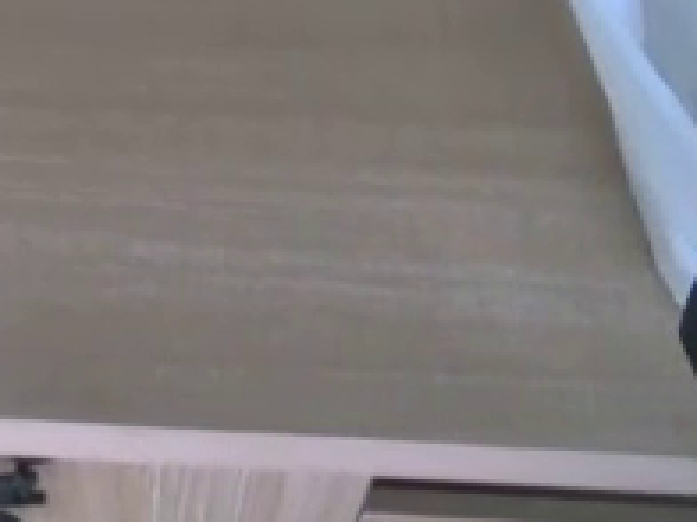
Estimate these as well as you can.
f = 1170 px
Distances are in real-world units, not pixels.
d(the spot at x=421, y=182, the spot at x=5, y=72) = 18.7 cm
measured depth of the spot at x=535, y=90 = 56.2 cm
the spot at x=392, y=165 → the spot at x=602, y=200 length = 8.8 cm
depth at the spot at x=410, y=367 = 45.4 cm
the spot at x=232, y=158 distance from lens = 50.5 cm
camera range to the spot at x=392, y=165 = 51.9 cm
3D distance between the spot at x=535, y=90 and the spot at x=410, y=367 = 16.8 cm
